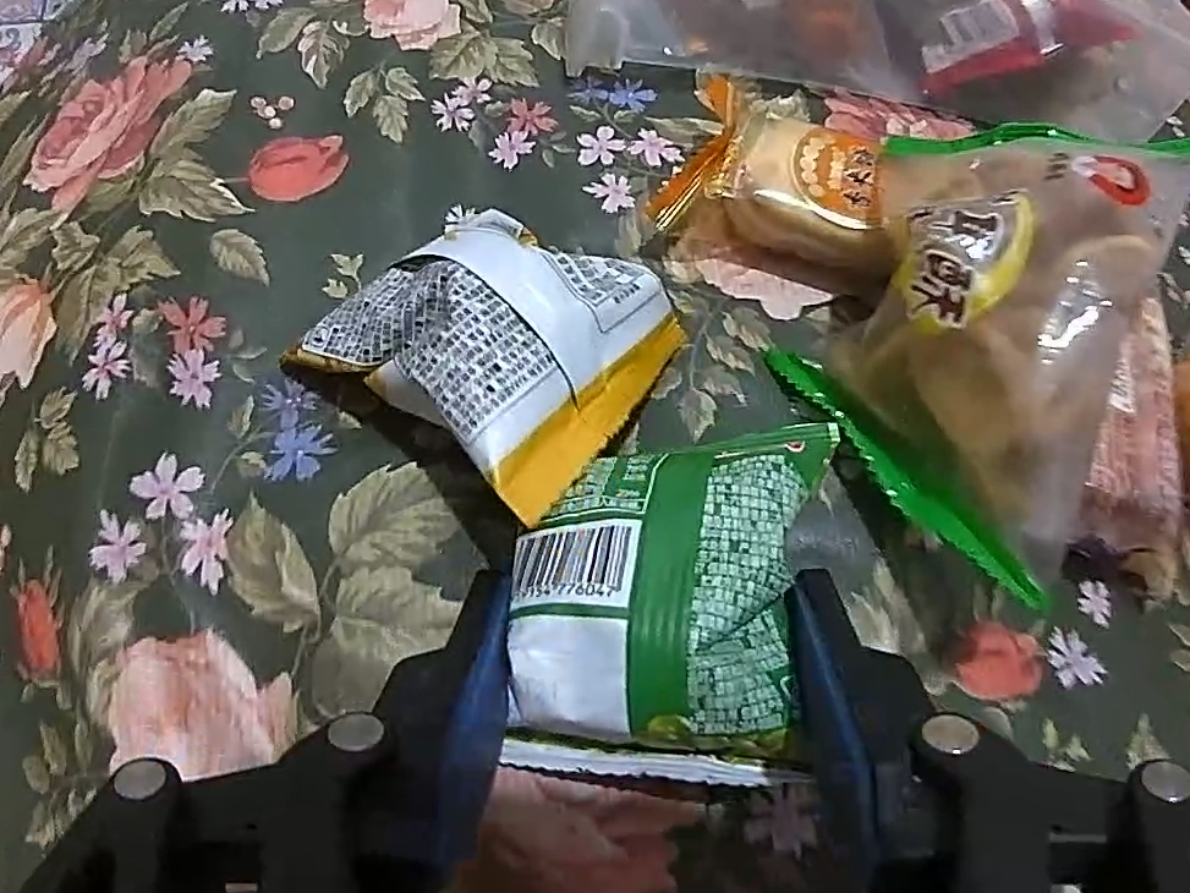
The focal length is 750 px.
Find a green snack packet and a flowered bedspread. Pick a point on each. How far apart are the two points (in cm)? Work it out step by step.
Green snack packet: at (645, 633), depth ≈ 10.1 cm
Flowered bedspread: at (60, 533), depth ≈ 11.7 cm
Offset in the image plane ≈ 12.1 cm
Depth offset = 11.7 − 10.1 = 1.6 cm
Total distance = √(offset in the image plane² + depth offset²) = √(12.1² + 1.6²) = 12.2 cm
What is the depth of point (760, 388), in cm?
16.4
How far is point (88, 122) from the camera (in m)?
0.171
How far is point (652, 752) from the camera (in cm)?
10.7
